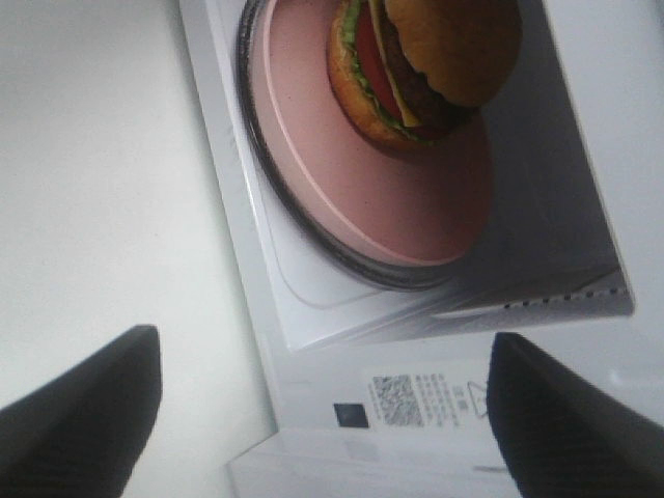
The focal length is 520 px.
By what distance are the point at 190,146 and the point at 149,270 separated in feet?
0.27

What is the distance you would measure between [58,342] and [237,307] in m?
0.09

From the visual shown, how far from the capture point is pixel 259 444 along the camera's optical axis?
28.0cm

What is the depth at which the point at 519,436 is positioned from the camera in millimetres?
105

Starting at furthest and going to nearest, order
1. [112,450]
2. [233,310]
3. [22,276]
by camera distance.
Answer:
[233,310], [22,276], [112,450]

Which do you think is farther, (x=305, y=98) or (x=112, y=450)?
(x=305, y=98)

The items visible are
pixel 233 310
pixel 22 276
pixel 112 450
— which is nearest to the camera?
pixel 112 450

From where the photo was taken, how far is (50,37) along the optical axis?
284 mm

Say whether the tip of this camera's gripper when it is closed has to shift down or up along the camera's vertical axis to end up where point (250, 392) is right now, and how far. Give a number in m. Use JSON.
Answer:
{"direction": "down", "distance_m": 0.061}

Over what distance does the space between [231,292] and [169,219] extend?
2.15 inches

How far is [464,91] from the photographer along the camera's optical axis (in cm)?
31.9

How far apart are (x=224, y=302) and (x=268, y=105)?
0.373ft

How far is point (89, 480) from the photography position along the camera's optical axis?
8.4cm

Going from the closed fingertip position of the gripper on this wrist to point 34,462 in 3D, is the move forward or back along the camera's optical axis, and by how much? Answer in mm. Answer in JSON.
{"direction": "back", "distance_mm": 53}

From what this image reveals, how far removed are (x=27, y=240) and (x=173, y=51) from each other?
0.15 meters

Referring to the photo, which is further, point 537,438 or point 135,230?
point 135,230

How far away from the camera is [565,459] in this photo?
0.290ft

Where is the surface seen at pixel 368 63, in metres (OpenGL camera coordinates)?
(0.022, 0.102, -0.320)

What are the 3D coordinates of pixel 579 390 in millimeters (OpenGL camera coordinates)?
(42, -28, -90)

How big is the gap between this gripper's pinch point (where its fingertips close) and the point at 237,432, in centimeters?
18.9

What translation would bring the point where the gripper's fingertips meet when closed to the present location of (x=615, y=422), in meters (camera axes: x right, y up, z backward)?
(0.043, 0.002, 0.040)

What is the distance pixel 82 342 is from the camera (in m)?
0.25

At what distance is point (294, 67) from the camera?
0.32 metres

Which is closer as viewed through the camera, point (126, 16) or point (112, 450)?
point (112, 450)

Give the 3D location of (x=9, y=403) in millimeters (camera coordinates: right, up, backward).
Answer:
(-138, -74, -225)

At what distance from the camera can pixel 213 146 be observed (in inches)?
11.87

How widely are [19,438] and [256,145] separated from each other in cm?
23.2
